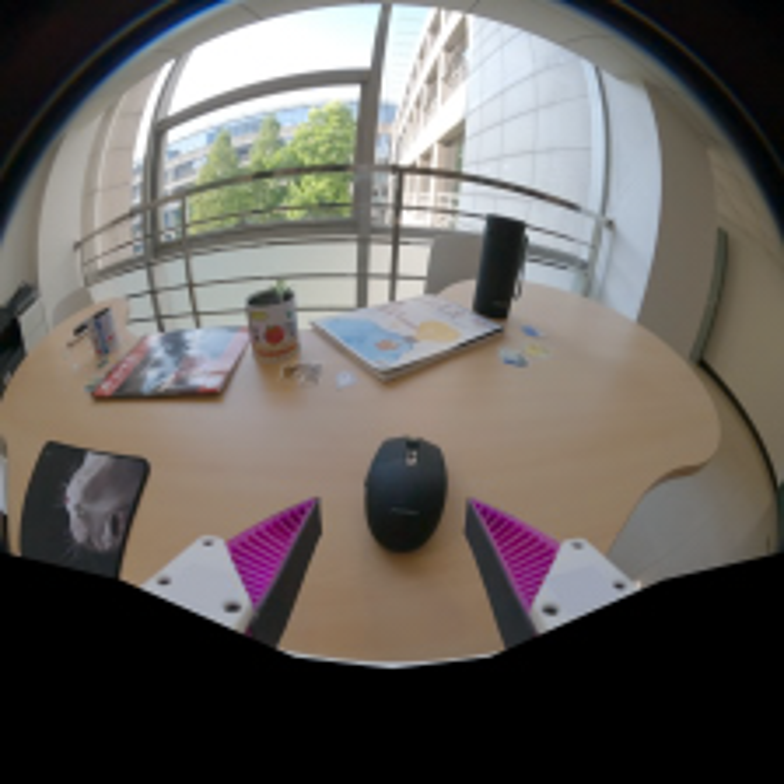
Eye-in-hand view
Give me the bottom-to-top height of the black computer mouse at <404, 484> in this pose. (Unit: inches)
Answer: 1.6
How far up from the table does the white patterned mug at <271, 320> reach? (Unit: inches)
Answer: 3.2
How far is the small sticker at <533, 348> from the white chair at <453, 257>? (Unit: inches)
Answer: 34.0
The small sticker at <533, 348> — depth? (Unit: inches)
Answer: 19.6
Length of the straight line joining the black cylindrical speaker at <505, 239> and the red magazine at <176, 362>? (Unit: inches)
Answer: 23.9
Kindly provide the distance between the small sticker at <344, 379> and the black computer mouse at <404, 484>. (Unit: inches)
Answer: 7.8
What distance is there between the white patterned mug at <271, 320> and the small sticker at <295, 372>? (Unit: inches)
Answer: 3.1
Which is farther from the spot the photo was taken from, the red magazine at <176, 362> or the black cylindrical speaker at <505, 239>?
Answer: black cylindrical speaker
